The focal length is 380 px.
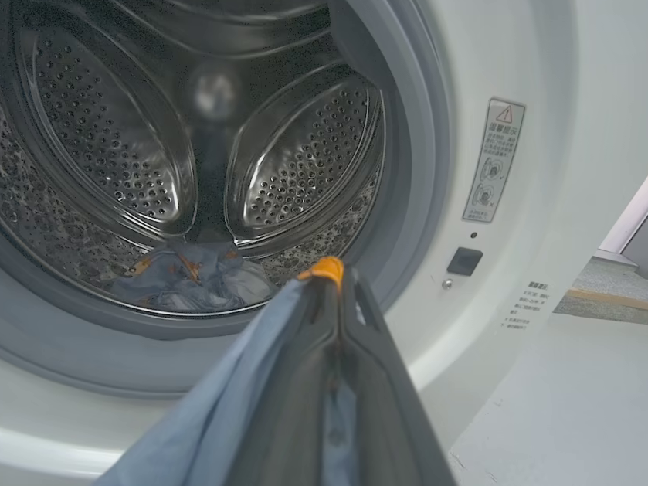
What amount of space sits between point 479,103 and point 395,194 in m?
0.09

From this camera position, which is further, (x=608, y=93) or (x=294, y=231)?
(x=294, y=231)

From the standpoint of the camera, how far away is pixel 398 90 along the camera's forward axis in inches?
7.69

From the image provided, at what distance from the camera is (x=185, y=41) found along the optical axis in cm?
45.8

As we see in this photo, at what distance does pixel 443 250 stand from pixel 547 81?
0.372ft

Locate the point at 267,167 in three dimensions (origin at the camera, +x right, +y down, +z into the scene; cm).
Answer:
(-8.8, -11.8, 59.1)

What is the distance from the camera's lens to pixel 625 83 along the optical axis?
0.17 meters

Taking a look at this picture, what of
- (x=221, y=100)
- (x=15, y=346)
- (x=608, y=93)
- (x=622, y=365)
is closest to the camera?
(x=608, y=93)

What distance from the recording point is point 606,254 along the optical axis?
1.50 meters

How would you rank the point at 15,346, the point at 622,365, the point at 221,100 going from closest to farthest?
the point at 15,346, the point at 221,100, the point at 622,365

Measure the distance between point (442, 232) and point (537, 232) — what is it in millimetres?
66

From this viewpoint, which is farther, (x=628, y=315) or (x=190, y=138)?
(x=628, y=315)

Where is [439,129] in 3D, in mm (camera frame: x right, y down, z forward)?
(62, -62, 202)

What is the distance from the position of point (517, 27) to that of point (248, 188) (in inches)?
19.22

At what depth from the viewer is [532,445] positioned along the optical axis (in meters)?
0.77

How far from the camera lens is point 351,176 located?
603mm

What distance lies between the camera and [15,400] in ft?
0.87

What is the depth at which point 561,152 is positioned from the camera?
0.678 feet

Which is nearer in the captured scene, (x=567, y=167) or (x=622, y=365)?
(x=567, y=167)

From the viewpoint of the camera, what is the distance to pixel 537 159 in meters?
0.21

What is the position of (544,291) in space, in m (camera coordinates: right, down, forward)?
(0.155, 0.035, 0.258)

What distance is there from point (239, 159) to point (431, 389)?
0.41 metres

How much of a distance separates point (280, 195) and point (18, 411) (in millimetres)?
423
